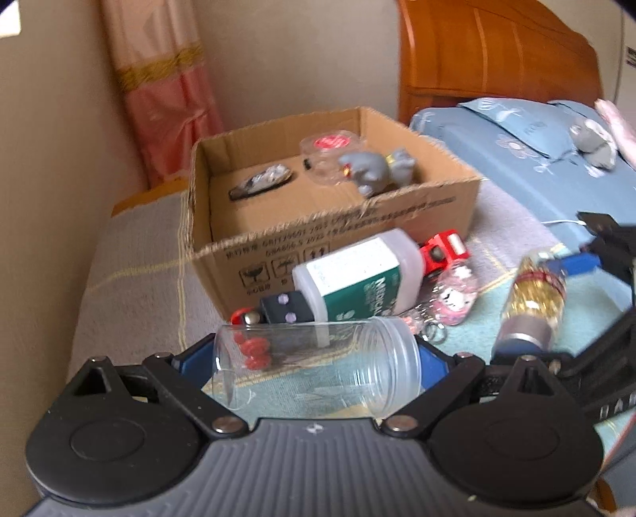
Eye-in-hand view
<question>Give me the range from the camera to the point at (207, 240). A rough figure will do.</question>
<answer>25 cm</answer>
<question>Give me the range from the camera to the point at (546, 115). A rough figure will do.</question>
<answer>75 cm</answer>
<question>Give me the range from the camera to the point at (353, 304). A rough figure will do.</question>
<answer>19 cm</answer>
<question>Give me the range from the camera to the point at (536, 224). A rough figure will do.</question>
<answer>30 cm</answer>
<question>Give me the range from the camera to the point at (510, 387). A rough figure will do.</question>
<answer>7 cm</answer>
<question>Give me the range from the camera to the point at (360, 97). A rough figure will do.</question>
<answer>103 cm</answer>
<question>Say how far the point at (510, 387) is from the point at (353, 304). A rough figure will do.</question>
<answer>12 cm</answer>
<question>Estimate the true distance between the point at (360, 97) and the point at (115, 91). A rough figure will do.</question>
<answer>88 cm</answer>
